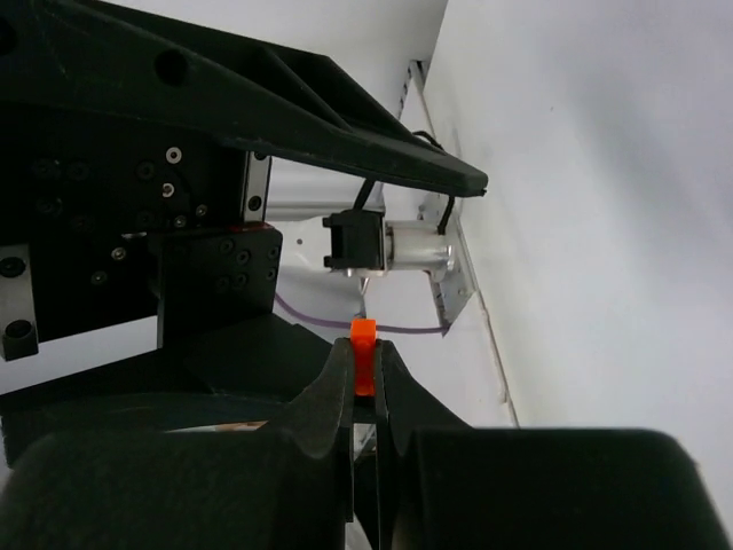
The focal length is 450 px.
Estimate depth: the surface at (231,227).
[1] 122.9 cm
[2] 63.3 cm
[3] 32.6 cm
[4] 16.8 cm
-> 4
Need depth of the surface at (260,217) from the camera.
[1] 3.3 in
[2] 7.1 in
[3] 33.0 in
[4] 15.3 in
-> 2
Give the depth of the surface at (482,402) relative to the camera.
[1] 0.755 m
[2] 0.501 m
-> 2
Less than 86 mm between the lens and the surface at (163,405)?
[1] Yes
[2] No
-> 2
